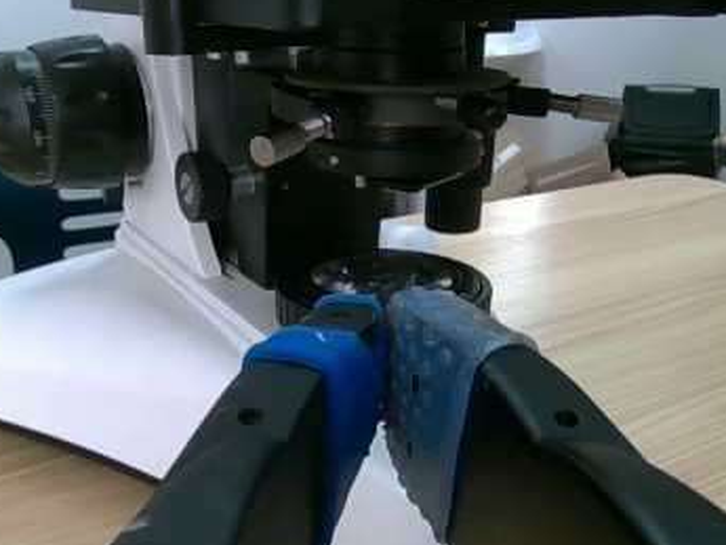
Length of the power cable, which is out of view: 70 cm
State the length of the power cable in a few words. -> 70 cm
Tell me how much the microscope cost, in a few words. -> Can't tell from the photo.
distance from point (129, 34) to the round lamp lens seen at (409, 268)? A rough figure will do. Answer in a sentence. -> The real-world distance between point (129, 34) and the round lamp lens seen at (409, 268) is approximately 5 inches.
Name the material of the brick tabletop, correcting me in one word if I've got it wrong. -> Wood
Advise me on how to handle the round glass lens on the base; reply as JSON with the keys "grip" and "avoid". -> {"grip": "hold only the black outer rim, gently", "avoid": "touching or scratching the glass"}
